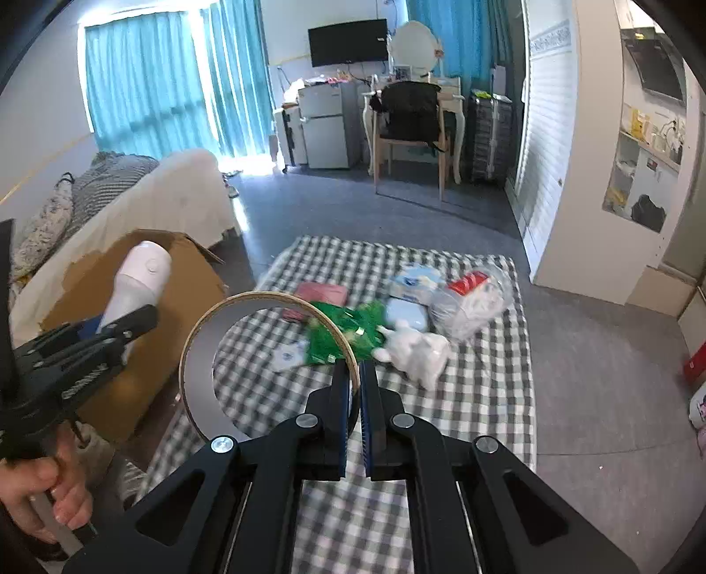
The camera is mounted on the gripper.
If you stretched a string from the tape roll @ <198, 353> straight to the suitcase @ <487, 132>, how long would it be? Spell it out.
Two hundred fourteen centimetres.
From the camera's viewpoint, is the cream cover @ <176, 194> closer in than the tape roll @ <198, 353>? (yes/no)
No.
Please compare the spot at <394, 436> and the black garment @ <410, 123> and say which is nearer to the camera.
The spot at <394, 436>.
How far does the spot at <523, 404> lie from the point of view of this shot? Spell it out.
Twenty-two centimetres.
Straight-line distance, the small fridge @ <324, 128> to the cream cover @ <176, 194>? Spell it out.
One hundred forty-seven centimetres.
